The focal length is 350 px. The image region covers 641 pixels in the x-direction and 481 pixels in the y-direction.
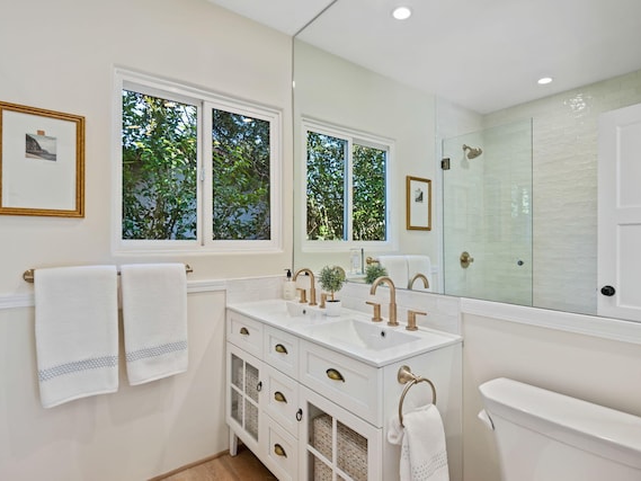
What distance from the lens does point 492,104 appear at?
55.9 inches

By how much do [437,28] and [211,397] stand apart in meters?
2.31

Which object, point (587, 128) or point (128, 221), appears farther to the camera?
point (128, 221)

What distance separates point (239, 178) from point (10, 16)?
1.20 meters

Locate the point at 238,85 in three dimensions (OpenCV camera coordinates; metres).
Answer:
(-0.50, -0.94, 2.12)

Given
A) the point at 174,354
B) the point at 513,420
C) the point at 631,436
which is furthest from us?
the point at 174,354

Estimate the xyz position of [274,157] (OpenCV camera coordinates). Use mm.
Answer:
(-306, -558, 2331)

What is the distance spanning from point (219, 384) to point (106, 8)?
80.7 inches

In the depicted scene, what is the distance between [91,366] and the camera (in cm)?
158

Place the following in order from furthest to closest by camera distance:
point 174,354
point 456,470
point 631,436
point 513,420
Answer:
point 174,354 > point 456,470 > point 513,420 > point 631,436

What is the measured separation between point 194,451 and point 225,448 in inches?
7.3

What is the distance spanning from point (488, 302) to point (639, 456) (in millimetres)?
611

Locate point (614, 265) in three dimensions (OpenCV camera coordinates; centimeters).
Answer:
(90, 8, 104)

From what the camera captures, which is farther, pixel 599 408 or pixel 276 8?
pixel 276 8

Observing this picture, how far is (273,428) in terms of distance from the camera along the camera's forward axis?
1.62 metres

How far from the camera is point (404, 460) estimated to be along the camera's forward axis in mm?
1068

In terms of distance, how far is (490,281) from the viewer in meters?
1.40

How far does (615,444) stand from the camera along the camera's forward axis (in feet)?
2.74

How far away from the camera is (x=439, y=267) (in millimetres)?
1599

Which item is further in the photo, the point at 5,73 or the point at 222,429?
the point at 222,429

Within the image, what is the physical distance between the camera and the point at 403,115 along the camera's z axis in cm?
184

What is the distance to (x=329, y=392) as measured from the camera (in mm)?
1294

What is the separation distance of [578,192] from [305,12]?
1824mm
